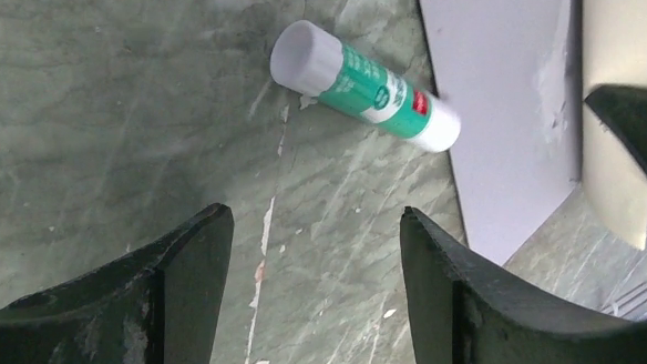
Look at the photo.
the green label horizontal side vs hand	right
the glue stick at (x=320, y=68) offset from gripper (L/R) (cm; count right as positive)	0.2
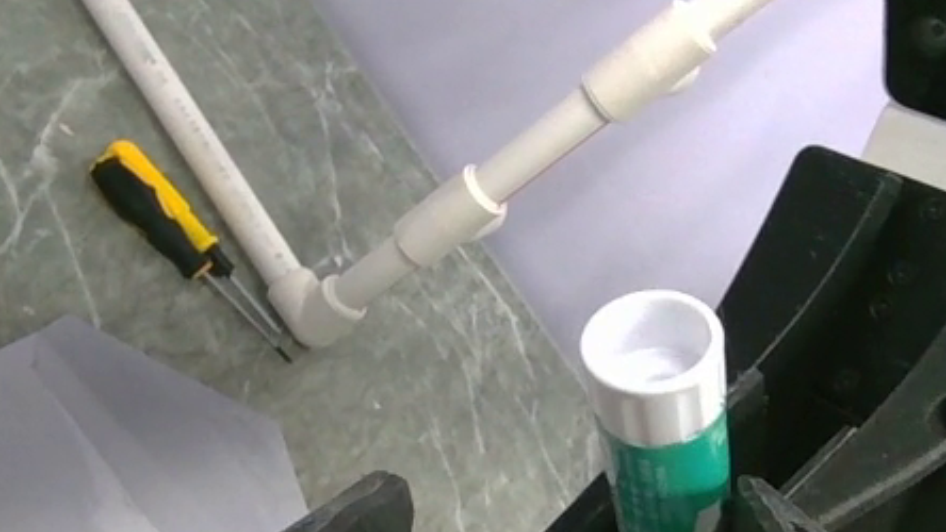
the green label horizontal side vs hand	right
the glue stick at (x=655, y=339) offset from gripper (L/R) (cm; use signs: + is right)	1.3
